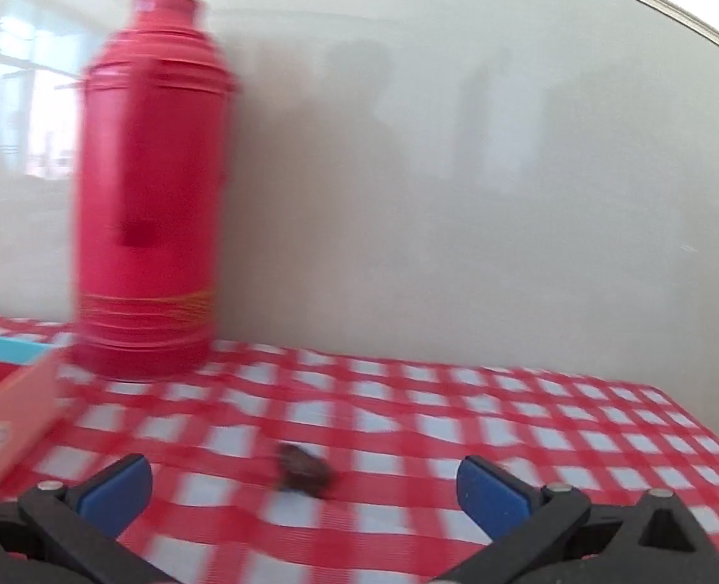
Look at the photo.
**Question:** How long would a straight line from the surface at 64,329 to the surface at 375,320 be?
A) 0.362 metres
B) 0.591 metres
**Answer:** A)

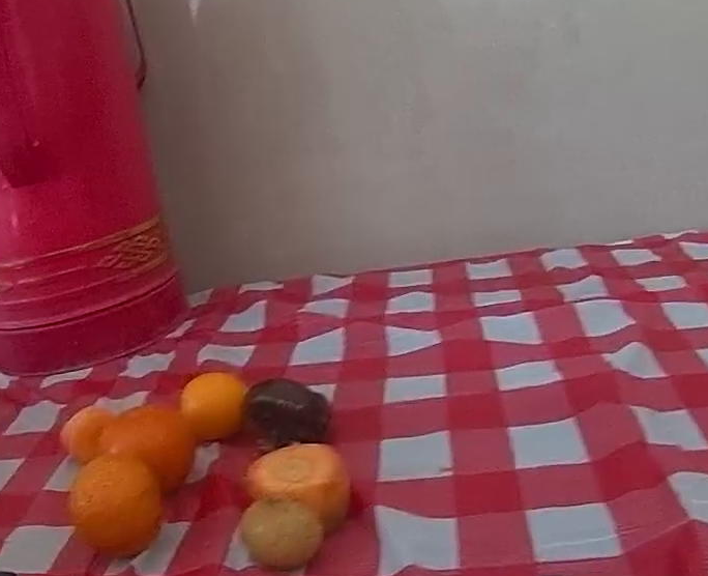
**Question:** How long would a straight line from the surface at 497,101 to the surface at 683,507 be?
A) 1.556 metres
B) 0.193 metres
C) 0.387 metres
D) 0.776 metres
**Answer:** C)

